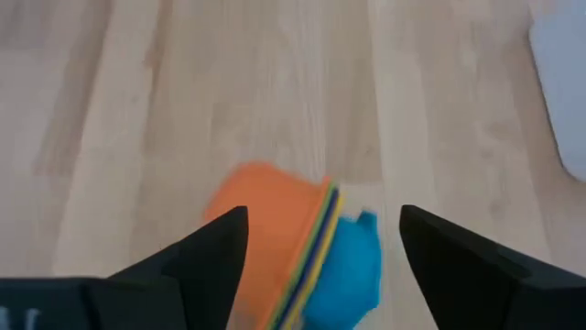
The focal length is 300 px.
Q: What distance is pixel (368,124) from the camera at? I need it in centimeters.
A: 25.4 centimeters
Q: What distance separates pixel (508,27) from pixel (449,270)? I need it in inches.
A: 13.9 inches
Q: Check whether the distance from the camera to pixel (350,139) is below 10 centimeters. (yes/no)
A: No
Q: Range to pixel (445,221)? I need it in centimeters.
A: 8.9 centimeters
